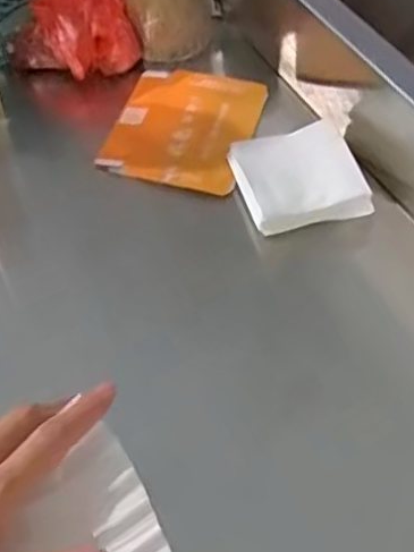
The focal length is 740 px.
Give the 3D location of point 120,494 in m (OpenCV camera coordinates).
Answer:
(-0.046, 0.115, 0.404)

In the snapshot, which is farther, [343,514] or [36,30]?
[36,30]

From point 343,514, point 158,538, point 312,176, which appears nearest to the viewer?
point 158,538

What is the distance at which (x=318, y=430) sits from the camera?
1.777 feet

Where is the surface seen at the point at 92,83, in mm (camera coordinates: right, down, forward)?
(-117, -197, 741)

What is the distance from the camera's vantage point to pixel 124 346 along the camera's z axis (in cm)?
66.4

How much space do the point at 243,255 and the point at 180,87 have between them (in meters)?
0.190

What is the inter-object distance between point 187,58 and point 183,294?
0.842ft

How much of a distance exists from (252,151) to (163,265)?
5.08 inches

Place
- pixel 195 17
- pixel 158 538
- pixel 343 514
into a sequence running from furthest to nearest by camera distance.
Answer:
pixel 195 17 > pixel 343 514 > pixel 158 538

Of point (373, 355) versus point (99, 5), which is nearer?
point (373, 355)

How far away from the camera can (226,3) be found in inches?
30.25

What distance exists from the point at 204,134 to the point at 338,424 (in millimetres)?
294

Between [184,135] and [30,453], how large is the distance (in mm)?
377

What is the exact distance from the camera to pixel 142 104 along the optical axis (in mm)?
718

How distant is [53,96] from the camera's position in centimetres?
75.0

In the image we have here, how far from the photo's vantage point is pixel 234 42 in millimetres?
809

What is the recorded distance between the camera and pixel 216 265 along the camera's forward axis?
2.128 feet

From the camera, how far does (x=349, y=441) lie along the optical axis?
0.538 m

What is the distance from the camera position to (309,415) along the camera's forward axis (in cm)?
54.3

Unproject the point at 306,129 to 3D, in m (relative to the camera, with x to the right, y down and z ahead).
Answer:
(0.089, -0.130, 0.652)

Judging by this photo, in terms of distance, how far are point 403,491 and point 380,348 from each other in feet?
0.319

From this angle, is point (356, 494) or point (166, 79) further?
point (166, 79)
